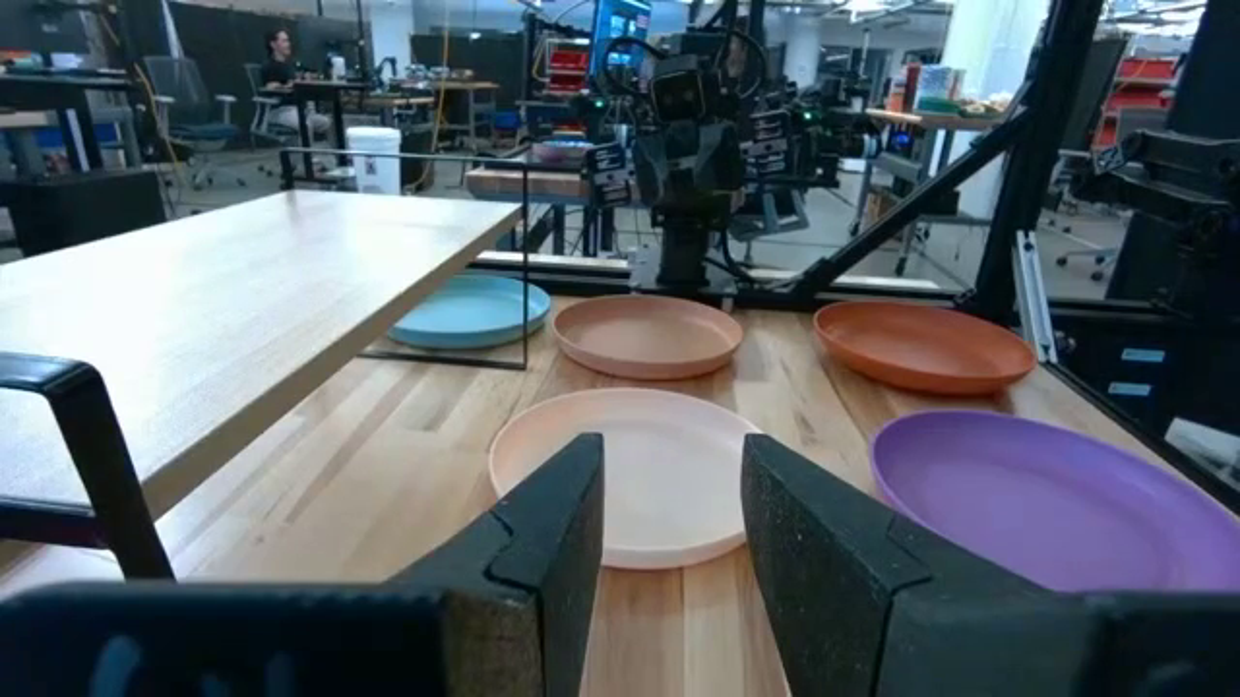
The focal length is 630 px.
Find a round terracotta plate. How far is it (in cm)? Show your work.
Pixel: (644, 337)
Edges: (557, 336), (741, 336)
Span in pixels = 741 - 557 = 184 px
True span ≈ 18.2 cm
Distance = focal length · true span / span in pixels = 630 · 18.2 / 184 = 62.3 cm
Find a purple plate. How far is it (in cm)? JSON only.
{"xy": [1039, 496], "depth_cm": 40.7}
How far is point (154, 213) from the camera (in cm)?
327.7
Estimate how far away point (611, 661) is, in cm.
27.8
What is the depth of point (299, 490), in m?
0.380
